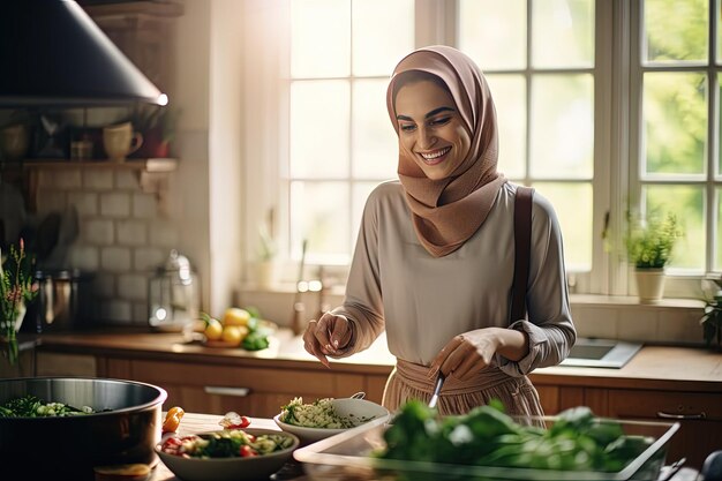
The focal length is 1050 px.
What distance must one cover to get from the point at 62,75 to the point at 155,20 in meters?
2.02

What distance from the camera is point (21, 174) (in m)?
4.37

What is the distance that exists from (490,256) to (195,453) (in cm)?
91

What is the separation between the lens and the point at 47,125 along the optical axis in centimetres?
431

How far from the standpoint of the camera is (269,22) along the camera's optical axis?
442 centimetres

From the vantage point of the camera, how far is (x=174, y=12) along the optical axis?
4219 millimetres

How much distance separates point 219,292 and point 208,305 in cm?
7

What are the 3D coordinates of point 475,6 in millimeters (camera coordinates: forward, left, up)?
(4137, -454, 926)

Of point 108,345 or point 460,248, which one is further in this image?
point 108,345

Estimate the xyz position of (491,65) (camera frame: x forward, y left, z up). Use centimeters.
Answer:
(412, -52, 69)

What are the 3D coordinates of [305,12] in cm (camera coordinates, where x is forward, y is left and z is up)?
(438, 23, 96)

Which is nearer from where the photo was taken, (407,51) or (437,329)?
(437,329)

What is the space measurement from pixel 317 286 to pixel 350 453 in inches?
95.5

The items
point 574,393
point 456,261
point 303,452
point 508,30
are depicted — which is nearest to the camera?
point 303,452

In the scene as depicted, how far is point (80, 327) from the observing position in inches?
169

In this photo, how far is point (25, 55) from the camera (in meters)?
2.29

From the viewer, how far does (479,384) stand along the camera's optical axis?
251cm

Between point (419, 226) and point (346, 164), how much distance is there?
1800 millimetres

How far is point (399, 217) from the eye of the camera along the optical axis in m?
2.68

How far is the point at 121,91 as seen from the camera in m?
2.35

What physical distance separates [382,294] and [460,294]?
9.0 inches

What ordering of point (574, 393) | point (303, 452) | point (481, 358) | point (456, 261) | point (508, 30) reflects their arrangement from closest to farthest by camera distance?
point (303, 452)
point (481, 358)
point (456, 261)
point (574, 393)
point (508, 30)
